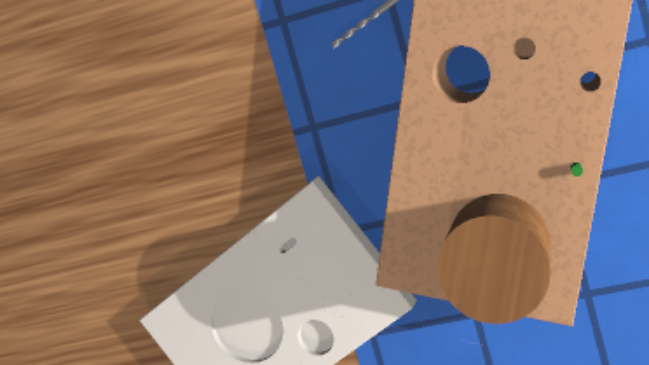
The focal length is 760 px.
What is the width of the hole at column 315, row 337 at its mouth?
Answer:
2.0 centimetres.
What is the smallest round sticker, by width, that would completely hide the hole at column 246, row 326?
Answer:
4.1 centimetres.
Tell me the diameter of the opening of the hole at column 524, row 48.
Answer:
0.9 centimetres.
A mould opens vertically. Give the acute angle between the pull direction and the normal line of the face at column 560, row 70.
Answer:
0 degrees.
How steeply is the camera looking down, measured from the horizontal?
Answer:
69 degrees.
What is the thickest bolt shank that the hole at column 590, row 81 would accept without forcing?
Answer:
0.9 centimetres.
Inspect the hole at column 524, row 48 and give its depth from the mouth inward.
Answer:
1.9 centimetres.
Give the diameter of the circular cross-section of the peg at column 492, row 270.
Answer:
4.4 centimetres.
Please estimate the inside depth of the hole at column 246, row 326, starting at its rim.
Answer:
0.4 centimetres.
